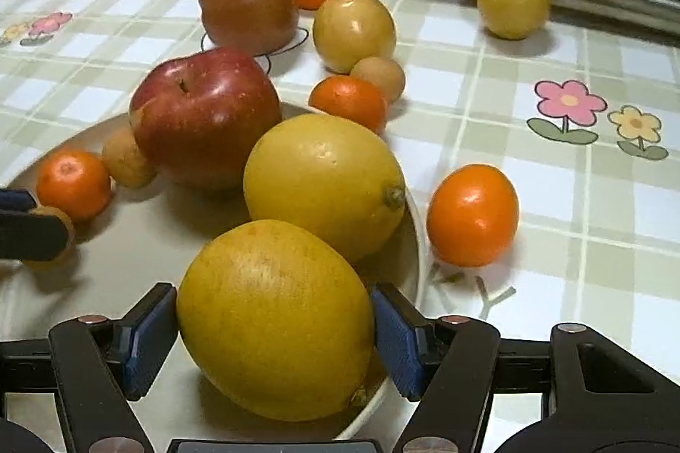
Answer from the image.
Looking from the bottom of the picture upward, is the orange at (471, 216) seen earlier than the apple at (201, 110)? yes
With only rightward moves allowed in the camera's view, which of the orange at (471, 216) or the apple should be moved to close the gap between them? the apple
To keep the orange at (471, 216) from colliding with the apple, which sideways direction in the image should it not be moved, left or right? left
In a depth map where nearer surfaces are rendered brighter, which of the large yellow fruit at (273, 313) or the orange at (471, 216) would appear brighter? the large yellow fruit
